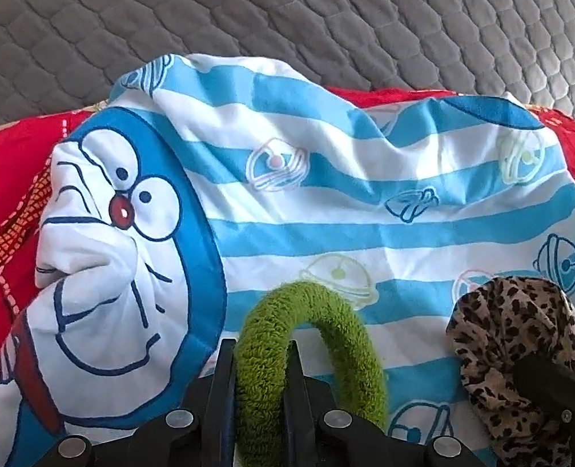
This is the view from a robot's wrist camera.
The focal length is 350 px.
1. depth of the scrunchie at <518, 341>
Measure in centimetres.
approx. 11.5 cm
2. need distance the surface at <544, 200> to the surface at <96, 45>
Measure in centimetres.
approx. 45.9 cm
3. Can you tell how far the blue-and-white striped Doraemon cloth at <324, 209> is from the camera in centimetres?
approx. 20.0 cm
